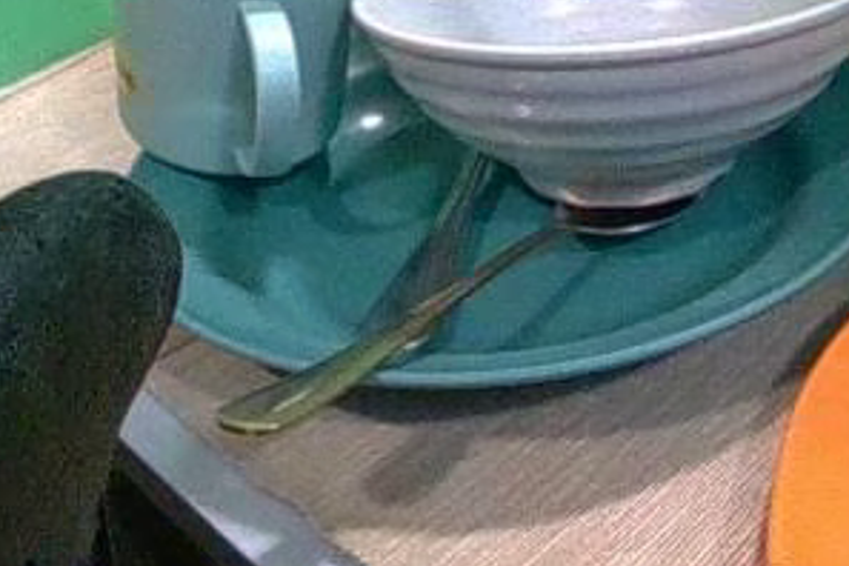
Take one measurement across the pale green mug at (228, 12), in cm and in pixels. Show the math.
Physical size ≈ 6.0 cm
Edge pixels: (115, 12), (347, 12)
Size in the image = 347 - 115 = 232 px
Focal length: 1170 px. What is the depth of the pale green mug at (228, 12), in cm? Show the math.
Depth = focal length · physical size / size in the image = 1170 · 6.0 / 232 = 30.3 cm
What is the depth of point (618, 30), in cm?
34.3
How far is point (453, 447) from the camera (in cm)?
26.1
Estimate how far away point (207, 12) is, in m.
0.286
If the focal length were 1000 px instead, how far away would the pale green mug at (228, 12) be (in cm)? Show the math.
Depth = focal length · physical size / size in the image = 1000 · 6.0 / 232 = 25.9 cm
